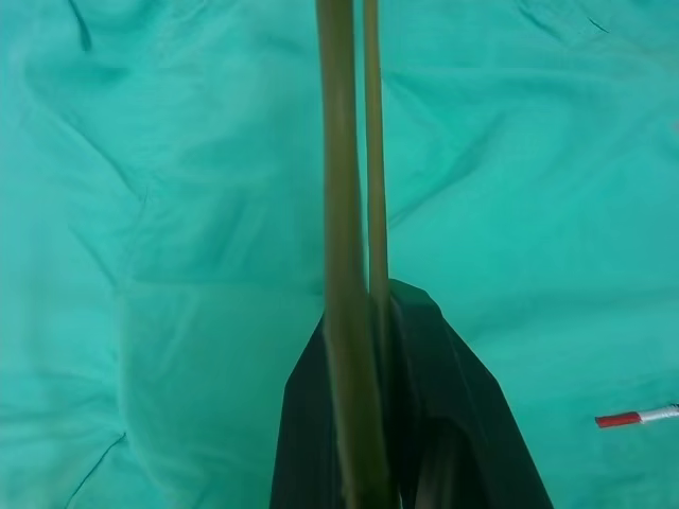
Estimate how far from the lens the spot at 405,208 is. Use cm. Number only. 16.3
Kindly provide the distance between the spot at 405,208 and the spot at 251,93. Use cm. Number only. 8.5
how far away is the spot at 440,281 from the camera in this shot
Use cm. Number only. 15.5
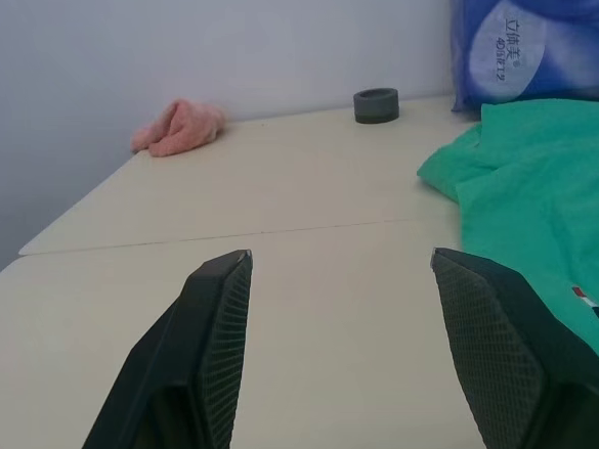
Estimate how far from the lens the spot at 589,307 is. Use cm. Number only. 19.9
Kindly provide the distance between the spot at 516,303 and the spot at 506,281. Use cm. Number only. 0.6
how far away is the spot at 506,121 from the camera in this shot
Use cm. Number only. 44.1
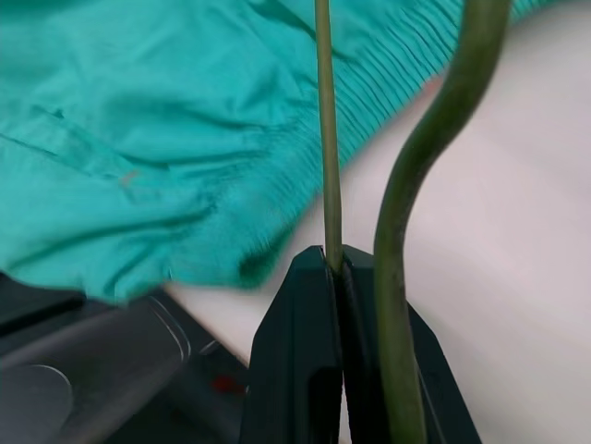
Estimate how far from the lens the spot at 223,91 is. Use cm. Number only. 13.4
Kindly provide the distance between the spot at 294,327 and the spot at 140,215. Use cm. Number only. 8.8
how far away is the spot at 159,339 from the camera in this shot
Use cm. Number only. 30.6
